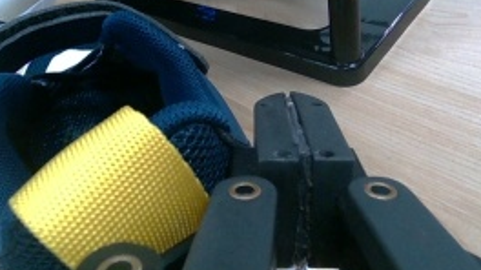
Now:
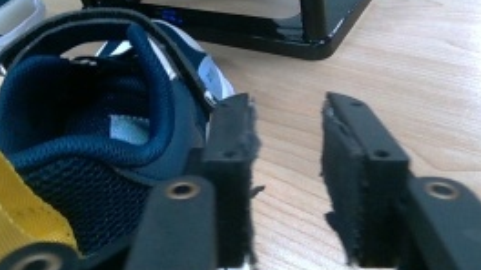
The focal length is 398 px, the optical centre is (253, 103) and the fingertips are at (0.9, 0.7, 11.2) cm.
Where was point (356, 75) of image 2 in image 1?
[390, 113]
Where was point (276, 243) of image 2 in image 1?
out of view
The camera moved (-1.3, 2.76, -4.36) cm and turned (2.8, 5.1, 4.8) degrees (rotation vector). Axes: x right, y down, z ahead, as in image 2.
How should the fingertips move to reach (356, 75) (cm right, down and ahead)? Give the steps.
In image 1: (390, 113)
Lens distortion: small
Without the rotation = (390, 113) rotated by (-2.8, -5.1, -4.8) degrees = (353, 122)
Parallax in y = 122 − 75 = 47 px
Pixels from centre = 122 − 103 = 19 px
Depth = (focal length × move down − pixels from centre × move ahead) ÷ parallax = (398 × 2.76 − 19 × (-4.36)) ÷ 47 = (1098.48 − (-82.84)) ÷ 47 = 1181.32 ÷ 47 = 25.1 cm
Right of the camera = (x − centre x) × depth ÷ focal length = (356 − 253) × 25.1 ÷ 398 = 6.5 cm
Down from the camera = (y − centre y) × depth ÷ focal length = (75 − 103) × 25.1 ÷ 398 = -1.8 cm
From the fingertips = (right, down, depth) − fingertips = (6.5, -1.8, 25.1) − (0.9, 0.7, 11.2) = (5.6, -2.5, 13.9) cm
Would the fingertips close on that exact spot? no
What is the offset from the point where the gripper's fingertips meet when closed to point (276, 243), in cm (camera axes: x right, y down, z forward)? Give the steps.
In image 1: out of view, so can't triangulate
Depth by eye ≈ 17.5 cm
Right of the camera = (x − centre x) × depth ÷ focal length = (276 − 253) × 17.5 ÷ 398 = 1.0 cm
Down from the camera = (y − centre y) × depth ÷ focal length = (243 − 103) × 17.5 ÷ 398 = 6.2 cm
From the fingertips = (right, down, depth) − fingertips = (1.0, 6.2, 17.5) − (0.9, 0.7, 11.2) = (0.1, 5.5, 6.3) cm
Would the fingertips close on that exact spot? no
